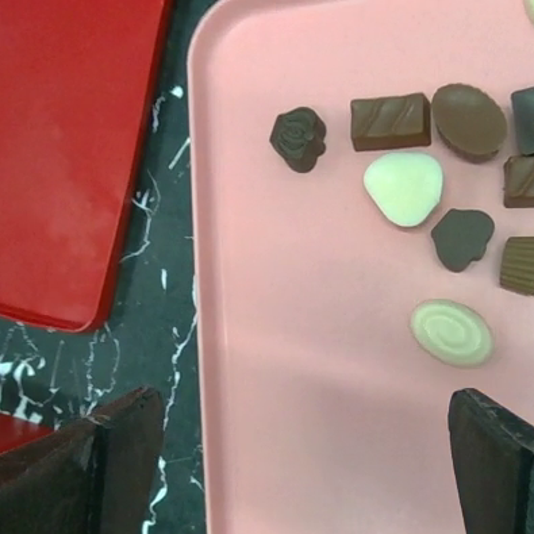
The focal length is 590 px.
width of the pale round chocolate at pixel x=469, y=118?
Best guess: 3.7 cm.
